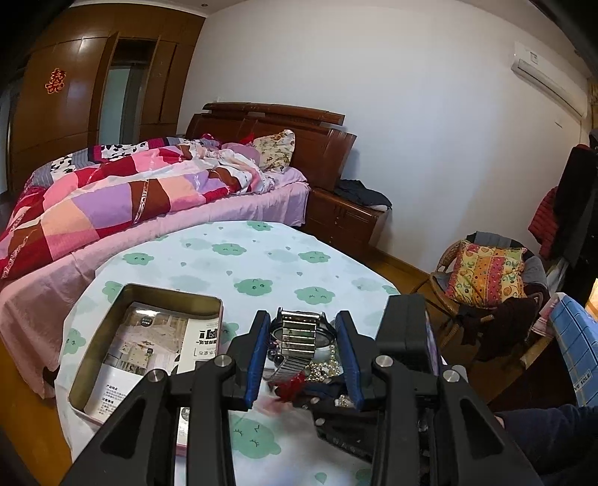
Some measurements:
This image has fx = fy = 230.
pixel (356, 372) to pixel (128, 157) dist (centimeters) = 131.0
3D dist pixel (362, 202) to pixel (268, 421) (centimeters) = 150.7
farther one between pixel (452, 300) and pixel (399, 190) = pixel (399, 190)
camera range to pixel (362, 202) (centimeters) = 152.1
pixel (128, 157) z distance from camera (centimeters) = 84.6
